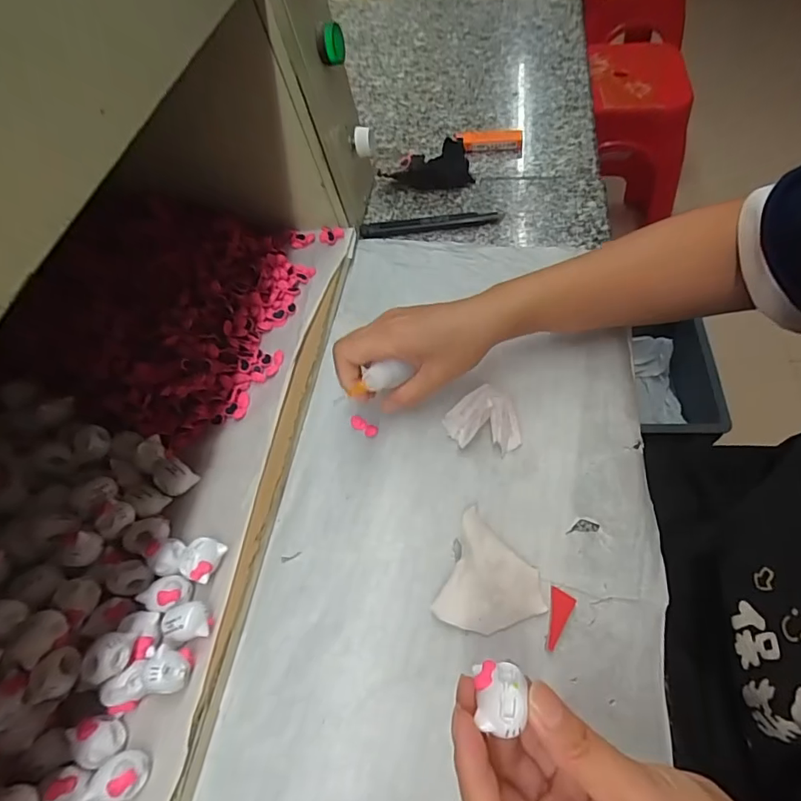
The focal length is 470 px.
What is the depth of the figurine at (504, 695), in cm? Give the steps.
Edges: (501, 661), (501, 739)
Actual size across the view ≈ 3.1 cm
Size in the image = 739 - 661 = 78 px
Depth = focal length · actual size / size in the image = 470 · 3.1 / 78 = 18.7 cm
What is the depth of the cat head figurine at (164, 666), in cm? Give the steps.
Edges: (165, 644), (165, 695)
Actual size across the view ≈ 2.8 cm
Size in the image = 695 - 644 = 51 px
Depth = focal length · actual size / size in the image = 470 · 2.8 / 51 = 25.8 cm
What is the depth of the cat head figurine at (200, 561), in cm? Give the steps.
Edges: (212, 538), (189, 580)
Actual size across the view ≈ 3.0 cm
Size in the image = √((212 - 189)² + (580 - 538)²) = 48 px
Depth = focal length · actual size / size in the image = 470 · 3.0 / 48 = 29.4 cm
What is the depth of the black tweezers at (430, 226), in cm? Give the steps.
Edges: (359, 233), (502, 217)
Actual size across the view ≈ 14.4 cm
Size in the image = √((502 - 359)² + (233 - 217)²) = 144 px
Depth = focal length · actual size / size in the image = 470 · 14.4 / 144 = 47.0 cm
